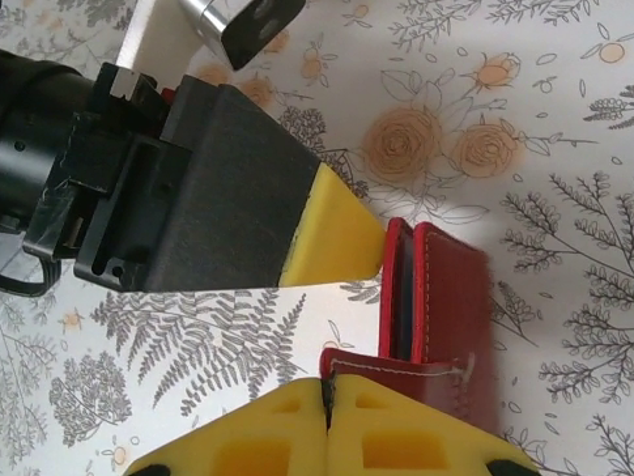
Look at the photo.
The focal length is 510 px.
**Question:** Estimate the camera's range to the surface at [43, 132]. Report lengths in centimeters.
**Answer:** 16.4 centimeters

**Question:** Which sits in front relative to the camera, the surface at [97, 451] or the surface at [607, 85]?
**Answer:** the surface at [607, 85]

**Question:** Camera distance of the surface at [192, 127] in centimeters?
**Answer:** 14.3 centimeters

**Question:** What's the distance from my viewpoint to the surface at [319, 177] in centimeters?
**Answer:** 14.1 centimeters

